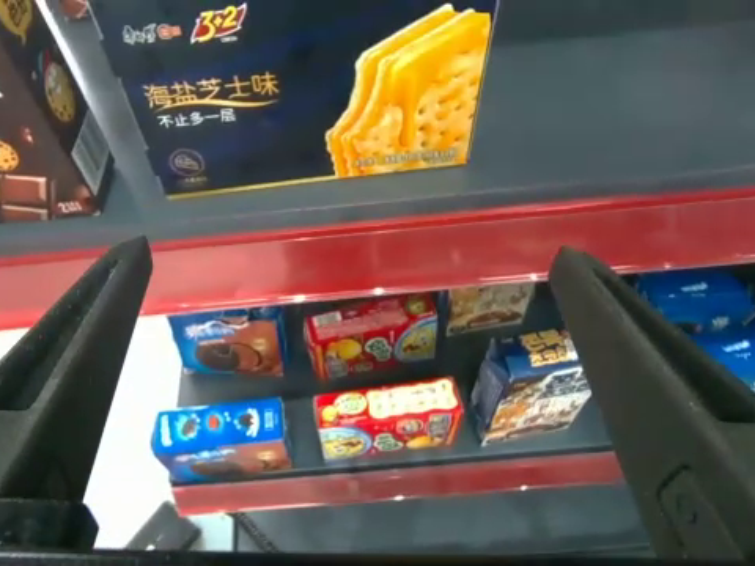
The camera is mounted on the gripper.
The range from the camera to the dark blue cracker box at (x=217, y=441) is 50.5 cm.
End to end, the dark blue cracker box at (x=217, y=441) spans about 13.1 cm.
